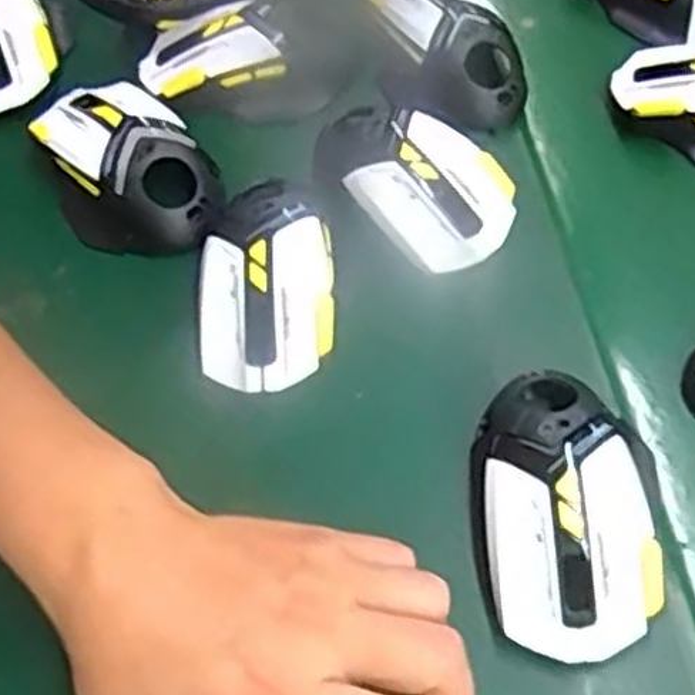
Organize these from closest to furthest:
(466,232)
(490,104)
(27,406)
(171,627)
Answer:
(171,627) → (27,406) → (466,232) → (490,104)

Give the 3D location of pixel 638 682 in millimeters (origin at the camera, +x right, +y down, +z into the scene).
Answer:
(108, 124, 358)

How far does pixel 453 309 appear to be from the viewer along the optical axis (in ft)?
1.556

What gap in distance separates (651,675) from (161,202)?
302mm

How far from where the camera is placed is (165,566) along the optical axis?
0.342 metres

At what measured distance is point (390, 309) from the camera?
47.6 centimetres

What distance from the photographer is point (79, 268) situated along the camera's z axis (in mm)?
485

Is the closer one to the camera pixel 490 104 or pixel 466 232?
pixel 466 232

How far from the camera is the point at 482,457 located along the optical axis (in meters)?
0.390

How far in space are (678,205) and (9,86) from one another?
36.8 cm

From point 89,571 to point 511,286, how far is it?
23.9 cm

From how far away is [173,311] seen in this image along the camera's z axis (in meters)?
0.471

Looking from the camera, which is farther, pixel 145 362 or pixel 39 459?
pixel 145 362

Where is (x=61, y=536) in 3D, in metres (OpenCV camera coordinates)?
(-0.099, 0.065, 0.348)

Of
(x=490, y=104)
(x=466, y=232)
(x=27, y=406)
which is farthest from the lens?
(x=490, y=104)

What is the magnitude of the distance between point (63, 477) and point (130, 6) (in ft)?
0.987

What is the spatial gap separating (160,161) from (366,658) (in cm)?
26.1

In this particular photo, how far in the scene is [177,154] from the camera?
47.7 centimetres

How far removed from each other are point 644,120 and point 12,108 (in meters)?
0.344

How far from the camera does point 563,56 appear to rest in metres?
0.546

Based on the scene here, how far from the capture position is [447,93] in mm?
505

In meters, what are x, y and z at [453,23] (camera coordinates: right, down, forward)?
(0.058, -0.177, 0.504)

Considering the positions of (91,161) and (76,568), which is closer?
(76,568)
